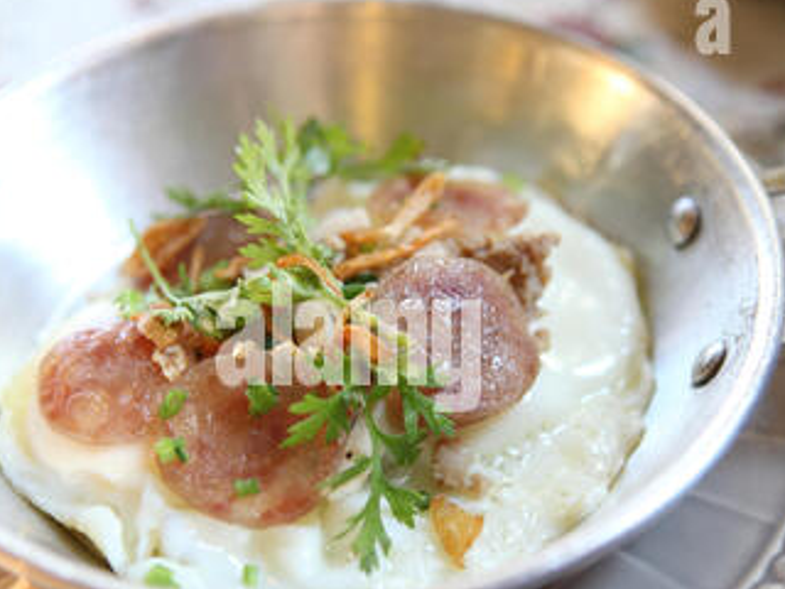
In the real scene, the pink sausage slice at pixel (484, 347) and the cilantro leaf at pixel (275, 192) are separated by 2in, point to point.
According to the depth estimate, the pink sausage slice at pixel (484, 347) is 9in from the camera.
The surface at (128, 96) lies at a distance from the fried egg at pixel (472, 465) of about 4in.
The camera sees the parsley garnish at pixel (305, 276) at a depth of 9in.
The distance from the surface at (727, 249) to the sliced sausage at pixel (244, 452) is 4in.
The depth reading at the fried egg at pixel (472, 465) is 9in.
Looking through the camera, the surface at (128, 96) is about 11in away.
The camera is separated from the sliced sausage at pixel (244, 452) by 9in.
